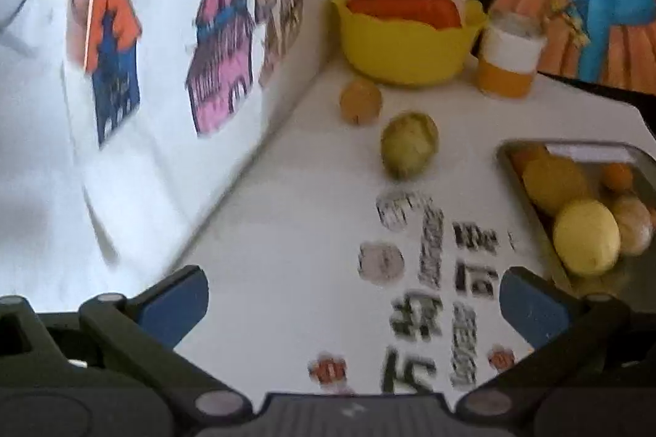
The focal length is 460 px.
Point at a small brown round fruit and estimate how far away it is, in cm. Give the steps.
Location: (361, 100)
Edges: (361, 78), (361, 124)
Apparent size = 124 − 78 = 46 px
Real size ≈ 5.1 cm
Depth = focal length × real size ÷ apparent size = 460 × 5.1 ÷ 46 = 51.0 cm
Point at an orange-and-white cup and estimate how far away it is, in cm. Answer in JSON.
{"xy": [512, 44], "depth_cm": 54.7}
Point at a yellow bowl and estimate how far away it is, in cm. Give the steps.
Location: (396, 52)
Edges: (340, 33), (472, 46)
Apparent size = √((472 − 340)² + (46 − 33)²) = 133 px
Real size ≈ 16.6 cm
Depth = focal length × real size ÷ apparent size = 460 × 16.6 ÷ 133 = 57.4 cm
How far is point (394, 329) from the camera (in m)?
0.277
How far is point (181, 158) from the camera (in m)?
0.268
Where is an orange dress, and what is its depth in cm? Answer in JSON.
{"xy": [653, 58], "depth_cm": 91.9}
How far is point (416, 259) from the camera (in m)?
0.333
